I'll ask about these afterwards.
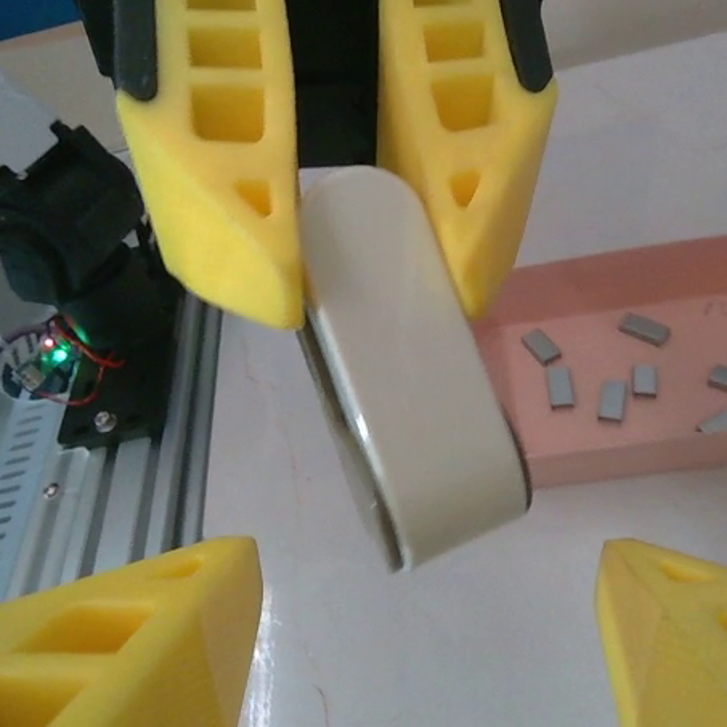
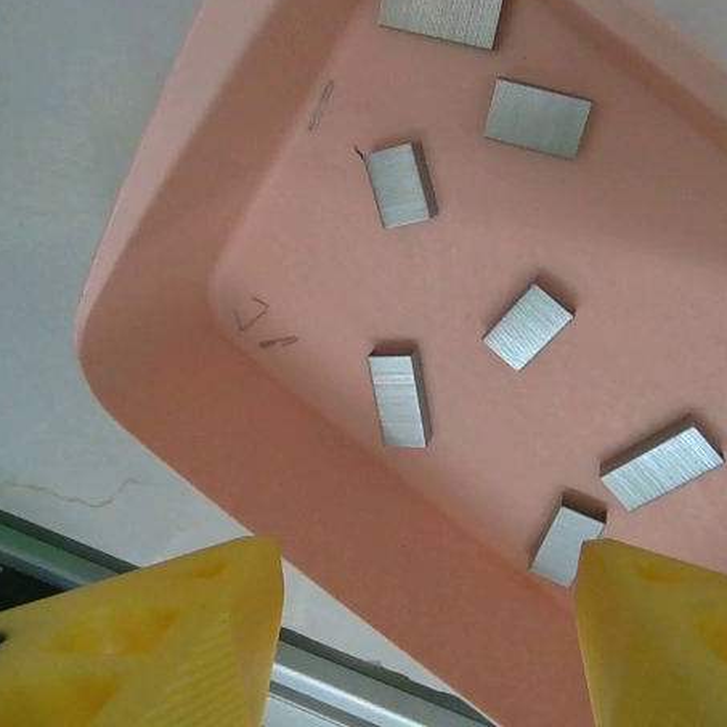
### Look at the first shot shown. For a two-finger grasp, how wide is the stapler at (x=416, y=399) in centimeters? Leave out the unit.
2.6

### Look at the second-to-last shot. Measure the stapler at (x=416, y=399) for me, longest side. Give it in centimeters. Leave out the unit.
5.9

